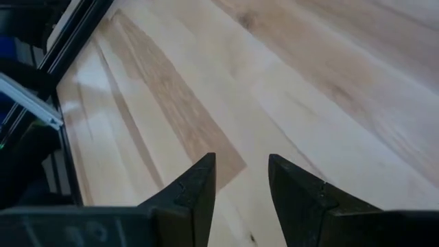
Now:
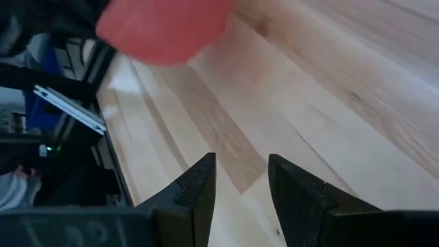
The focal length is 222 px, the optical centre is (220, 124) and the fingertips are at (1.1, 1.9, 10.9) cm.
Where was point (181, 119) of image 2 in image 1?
[151, 113]
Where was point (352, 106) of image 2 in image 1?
[337, 101]
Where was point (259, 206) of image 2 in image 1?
[231, 208]
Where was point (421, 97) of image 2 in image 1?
[406, 93]
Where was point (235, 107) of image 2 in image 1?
[212, 100]
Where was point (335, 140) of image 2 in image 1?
[317, 134]
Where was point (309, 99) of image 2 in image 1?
[291, 93]
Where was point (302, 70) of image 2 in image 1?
[286, 63]
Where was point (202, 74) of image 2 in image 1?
[177, 65]
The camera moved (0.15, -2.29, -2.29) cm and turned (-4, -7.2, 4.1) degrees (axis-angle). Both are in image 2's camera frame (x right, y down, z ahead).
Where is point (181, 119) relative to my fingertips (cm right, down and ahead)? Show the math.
In image 1: (151, 113)
Lens distortion: small
Without the rotation = (151, 113) rotated by (4, 7.2, -4.1) degrees = (179, 102)
Parallax in y = 102 - 119 = -17 px
Pixels from centre = 102 - 124 = -22 px
Depth = (focal length · move down - pixels from centre · move ahead) / parallax = (222 · (-2.29) - (-22) · (-2.29)) / (-17) = (-508.38 - 50.38) / (-17) = -558.76 / (-17) = 32.9 cm
Right of the camera = (x - centre x) · depth / focal length = (181 - 220) · 32.9 / 222 = -5.8 cm
Down from the camera = (y - centre y) · depth / focal length = (119 - 124) · 32.9 / 222 = -0.7 cm
From the fingertips = (right, down, depth) - fingertips = (-5.8, -0.7, 32.9) - (1.1, 1.9, 10.9) = (-6.9, -2.6, 22.0) cm
If I closed now, would that point be between the fingertips? no
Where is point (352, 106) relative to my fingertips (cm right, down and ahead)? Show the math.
In image 1: (337, 101)
Lens distortion: small
Without the rotation = (337, 101) rotated by (4, 7.2, -4.1) degrees = (374, 73)
Parallax in y = 73 - 106 = -33 px
Pixels from centre = 73 - 124 = -51 px
Depth = (focal length · move down - pixels from centre · move ahead) / parallax = (222 · (-2.29) - (-51) · (-2.29)) / (-33) = (-508.38 - 116.79) / (-33) = -625.17 / (-33) = 18.9 cm
Right of the camera ≈ 11.4 cm
Down from the camera ≈ -1.5 cm
From the fingertips = (right, down, depth) - fingertips = (11.4, -1.5, 18.9) - (1.1, 1.9, 10.9) = (10.3, -3.4, 8.0) cm
If I closed now, would that point be between the fingertips? no
